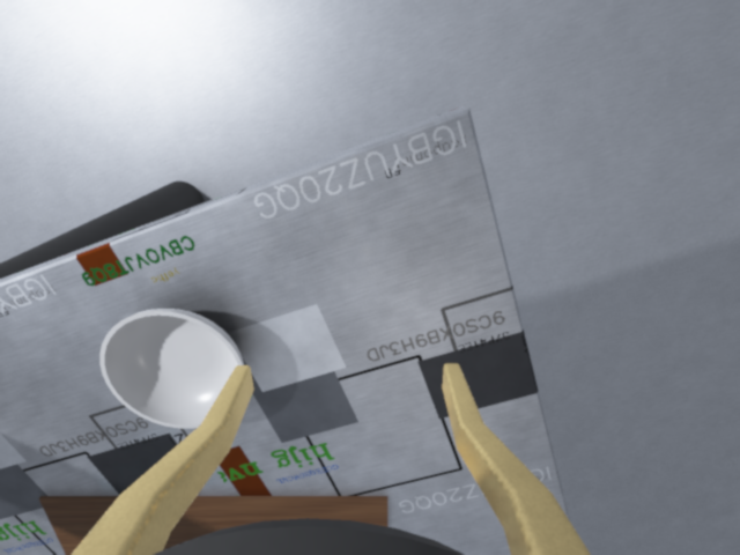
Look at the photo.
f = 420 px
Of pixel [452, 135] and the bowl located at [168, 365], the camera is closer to pixel [452, 135].
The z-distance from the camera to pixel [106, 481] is 361 mm.
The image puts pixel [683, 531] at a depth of 1288 mm.
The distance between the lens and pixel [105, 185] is 866 mm.
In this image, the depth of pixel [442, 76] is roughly 777 mm.
